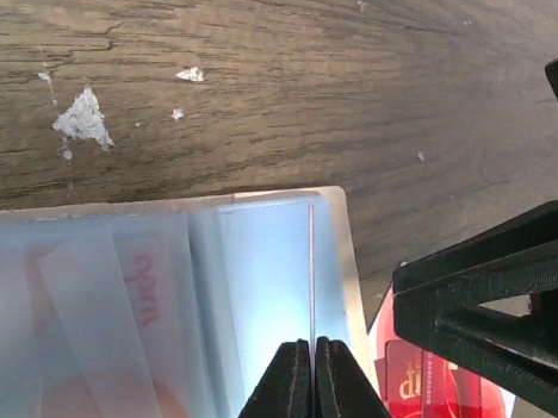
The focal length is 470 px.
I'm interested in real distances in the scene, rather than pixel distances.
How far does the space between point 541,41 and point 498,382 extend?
1.254 ft

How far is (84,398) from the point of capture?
0.119 m

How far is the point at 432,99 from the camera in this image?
26.9cm

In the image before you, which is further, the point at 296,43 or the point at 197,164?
the point at 296,43

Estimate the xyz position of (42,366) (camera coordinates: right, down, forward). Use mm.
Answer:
(-55, 37, 113)

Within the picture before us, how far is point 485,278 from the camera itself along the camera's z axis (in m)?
0.148

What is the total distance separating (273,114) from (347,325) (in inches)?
3.53

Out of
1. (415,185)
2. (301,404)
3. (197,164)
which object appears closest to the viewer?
(301,404)

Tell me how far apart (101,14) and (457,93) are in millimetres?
223

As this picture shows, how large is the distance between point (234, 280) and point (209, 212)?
0.079 ft

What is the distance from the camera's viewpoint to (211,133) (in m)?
0.167

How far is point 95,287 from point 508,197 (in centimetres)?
28.8

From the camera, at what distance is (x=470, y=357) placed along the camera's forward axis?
154 mm

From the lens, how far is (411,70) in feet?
0.852

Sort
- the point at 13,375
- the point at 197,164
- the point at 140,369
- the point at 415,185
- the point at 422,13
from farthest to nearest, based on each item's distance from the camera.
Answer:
the point at 422,13
the point at 415,185
the point at 197,164
the point at 140,369
the point at 13,375

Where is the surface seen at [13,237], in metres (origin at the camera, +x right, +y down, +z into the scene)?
(-0.064, 0.007, 0.117)

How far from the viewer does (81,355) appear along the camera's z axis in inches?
4.69

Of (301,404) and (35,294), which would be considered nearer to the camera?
(301,404)

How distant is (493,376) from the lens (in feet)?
0.494

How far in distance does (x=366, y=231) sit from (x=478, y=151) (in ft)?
0.441

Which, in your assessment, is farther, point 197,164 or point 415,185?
point 415,185

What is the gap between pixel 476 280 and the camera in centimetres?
15.0

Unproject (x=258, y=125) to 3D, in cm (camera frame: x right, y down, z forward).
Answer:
(-0.8, -3.2, 18.1)
